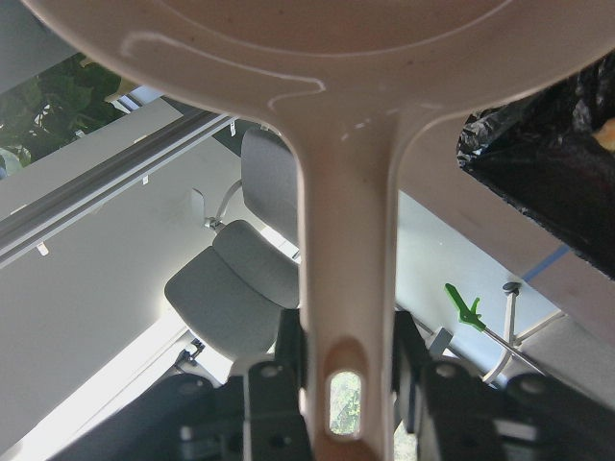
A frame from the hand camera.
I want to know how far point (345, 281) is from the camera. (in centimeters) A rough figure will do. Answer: Seen from the camera, point (345, 281) lies at a depth of 13 centimeters.
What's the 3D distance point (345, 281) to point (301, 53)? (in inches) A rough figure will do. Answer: distance from point (345, 281) to point (301, 53) is roughly 3 inches
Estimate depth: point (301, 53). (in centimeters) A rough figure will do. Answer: The distance between the lens and point (301, 53) is 16 centimeters.
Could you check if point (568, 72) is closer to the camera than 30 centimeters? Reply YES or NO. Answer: YES.
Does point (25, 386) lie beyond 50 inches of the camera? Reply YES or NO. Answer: YES.
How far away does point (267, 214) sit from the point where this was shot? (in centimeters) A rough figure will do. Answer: Relative to the camera, point (267, 214) sits at a depth of 190 centimeters.
